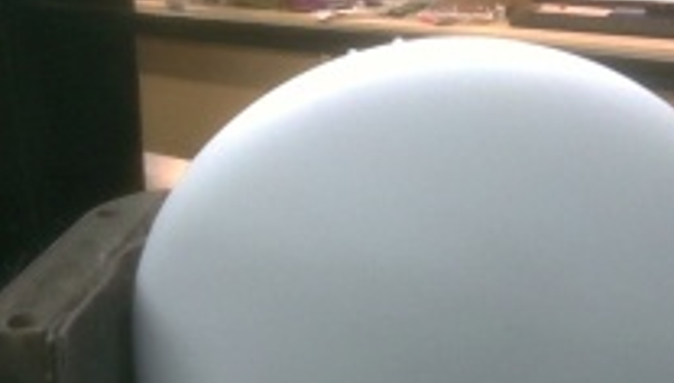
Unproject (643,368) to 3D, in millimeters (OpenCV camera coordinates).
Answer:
(31, 18, 71)

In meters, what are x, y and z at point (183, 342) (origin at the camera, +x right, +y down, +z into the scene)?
(-0.016, 0.016, 0.077)

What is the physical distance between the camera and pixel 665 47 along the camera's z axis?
1253 millimetres

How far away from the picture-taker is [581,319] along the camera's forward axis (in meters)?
0.070

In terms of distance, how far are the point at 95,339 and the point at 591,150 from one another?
55 mm

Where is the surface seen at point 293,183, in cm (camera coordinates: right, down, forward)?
(-0.4, -0.1, 7.3)

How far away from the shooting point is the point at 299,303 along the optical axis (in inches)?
2.83

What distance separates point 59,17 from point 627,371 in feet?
4.362

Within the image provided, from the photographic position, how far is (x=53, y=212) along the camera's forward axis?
139.5cm

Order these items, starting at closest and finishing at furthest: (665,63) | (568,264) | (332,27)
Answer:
1. (568,264)
2. (665,63)
3. (332,27)

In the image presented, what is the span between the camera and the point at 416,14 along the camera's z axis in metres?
1.590

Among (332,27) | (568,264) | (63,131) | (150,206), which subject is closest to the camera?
(568,264)

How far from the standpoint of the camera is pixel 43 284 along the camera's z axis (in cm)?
7.6

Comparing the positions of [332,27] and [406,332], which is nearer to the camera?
[406,332]

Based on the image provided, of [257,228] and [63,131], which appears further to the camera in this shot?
[63,131]

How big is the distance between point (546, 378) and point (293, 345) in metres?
0.026

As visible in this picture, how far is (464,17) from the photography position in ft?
4.926

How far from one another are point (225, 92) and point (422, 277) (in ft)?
5.659

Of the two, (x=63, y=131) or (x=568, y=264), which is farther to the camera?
(x=63, y=131)

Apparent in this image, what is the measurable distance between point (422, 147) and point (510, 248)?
13mm

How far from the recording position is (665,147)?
0.242 feet

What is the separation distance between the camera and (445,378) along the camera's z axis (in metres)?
0.070
